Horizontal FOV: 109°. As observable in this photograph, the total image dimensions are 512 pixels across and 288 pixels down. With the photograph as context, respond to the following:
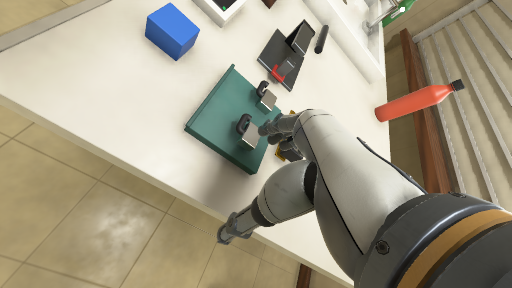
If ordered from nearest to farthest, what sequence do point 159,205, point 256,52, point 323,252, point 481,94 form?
point 323,252 < point 256,52 < point 159,205 < point 481,94

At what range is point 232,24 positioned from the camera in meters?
0.368

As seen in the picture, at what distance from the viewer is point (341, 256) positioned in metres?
0.071

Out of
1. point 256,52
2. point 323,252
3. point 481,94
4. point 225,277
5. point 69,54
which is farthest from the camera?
point 481,94

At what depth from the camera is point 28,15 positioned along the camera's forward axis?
86.0cm

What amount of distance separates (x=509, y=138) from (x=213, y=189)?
1.452 meters

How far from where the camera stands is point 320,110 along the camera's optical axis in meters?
0.131

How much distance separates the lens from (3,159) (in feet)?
2.284

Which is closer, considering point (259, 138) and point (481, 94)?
point (259, 138)

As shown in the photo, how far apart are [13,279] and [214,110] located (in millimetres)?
998

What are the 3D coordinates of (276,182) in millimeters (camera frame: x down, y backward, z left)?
(22, -105, -12)

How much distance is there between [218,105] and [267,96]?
0.288 ft

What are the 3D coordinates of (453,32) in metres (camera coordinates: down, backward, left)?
(-0.923, -1.529, -1.634)

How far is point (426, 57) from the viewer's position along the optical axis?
1.572 meters

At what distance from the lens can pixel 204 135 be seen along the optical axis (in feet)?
0.806

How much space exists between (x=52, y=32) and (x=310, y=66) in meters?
0.483

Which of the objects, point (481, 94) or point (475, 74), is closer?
point (481, 94)

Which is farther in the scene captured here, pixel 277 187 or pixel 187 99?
pixel 187 99

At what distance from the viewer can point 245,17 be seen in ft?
1.309

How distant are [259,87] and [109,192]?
92.5cm

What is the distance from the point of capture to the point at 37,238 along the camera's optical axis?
2.259 feet

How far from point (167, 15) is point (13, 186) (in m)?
0.964

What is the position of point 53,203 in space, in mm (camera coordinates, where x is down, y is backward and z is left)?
(237, -736, 807)
